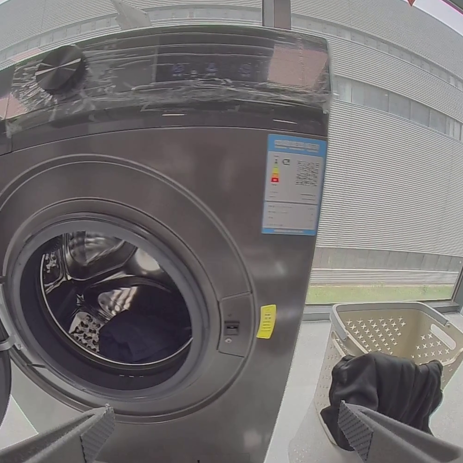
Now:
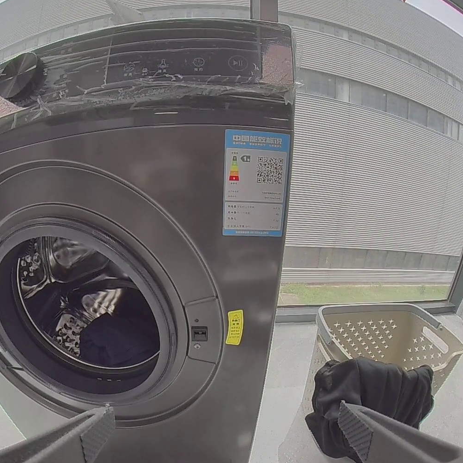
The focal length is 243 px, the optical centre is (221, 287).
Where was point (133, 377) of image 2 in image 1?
[157, 373]
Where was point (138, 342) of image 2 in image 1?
[159, 339]
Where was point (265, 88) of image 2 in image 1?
[306, 97]
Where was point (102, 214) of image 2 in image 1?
[144, 210]
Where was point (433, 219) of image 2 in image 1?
[437, 221]
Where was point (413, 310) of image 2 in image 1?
[421, 308]
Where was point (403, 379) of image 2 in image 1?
[415, 373]
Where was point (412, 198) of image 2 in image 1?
[416, 200]
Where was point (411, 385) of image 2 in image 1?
[423, 379]
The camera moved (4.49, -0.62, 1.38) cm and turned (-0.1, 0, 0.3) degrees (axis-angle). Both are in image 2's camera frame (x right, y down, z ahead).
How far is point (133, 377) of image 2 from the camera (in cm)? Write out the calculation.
In image 1: (157, 373)
Lens distortion: too large to triangulate
Estimated depth ≈ 42.2 cm
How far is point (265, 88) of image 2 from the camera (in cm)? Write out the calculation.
In image 1: (306, 97)
Lens distortion: too large to triangulate
Estimated depth ≈ 19.0 cm
